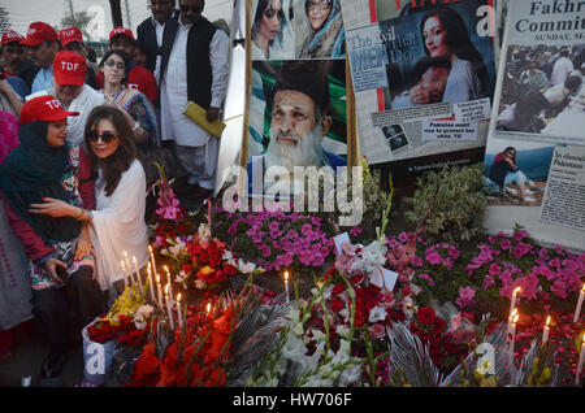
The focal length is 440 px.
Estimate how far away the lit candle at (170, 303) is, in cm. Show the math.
Edges: (167, 283), (171, 329)
Physical size ≈ 25.0 cm
Size in the image = √((171 - 167)² + (329 - 283)²) = 46 px
Depth = focal length · physical size / size in the image = 440 · 25.0 / 46 = 239.1 cm
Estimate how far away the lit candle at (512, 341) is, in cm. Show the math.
Edges: (516, 313), (510, 363)
Physical size ≈ 23.5 cm
Size in the image = √((516 - 510)² + (363 - 313)²) = 50 px
Depth = focal length · physical size / size in the image = 440 · 23.5 / 50 = 206.8 cm
